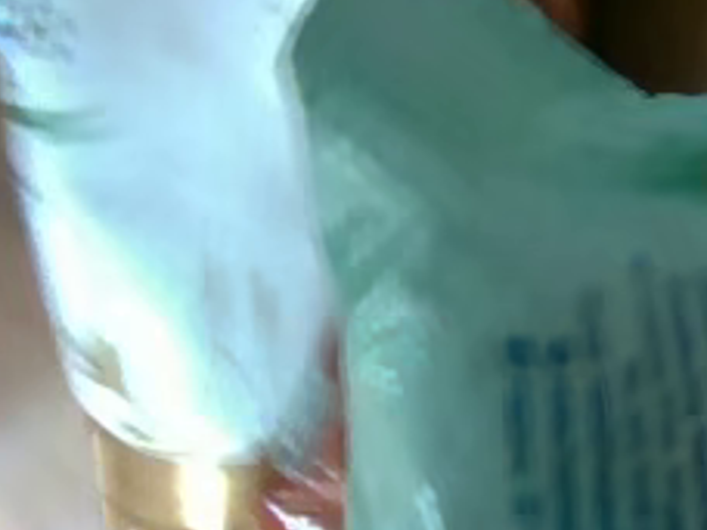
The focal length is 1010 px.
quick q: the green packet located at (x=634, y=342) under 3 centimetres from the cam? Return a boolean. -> False
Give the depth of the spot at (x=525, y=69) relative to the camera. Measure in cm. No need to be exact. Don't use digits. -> Seven centimetres.
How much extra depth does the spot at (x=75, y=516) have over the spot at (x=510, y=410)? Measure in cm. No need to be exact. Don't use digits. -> Thirty-nine centimetres.
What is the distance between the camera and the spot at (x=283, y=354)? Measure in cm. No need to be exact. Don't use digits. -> Seventeen centimetres.
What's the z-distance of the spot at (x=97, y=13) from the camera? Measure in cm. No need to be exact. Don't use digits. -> Fourteen centimetres.
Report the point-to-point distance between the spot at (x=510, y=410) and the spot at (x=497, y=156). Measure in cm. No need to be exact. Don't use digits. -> Two centimetres.
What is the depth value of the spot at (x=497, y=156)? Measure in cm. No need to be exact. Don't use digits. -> Seven centimetres.
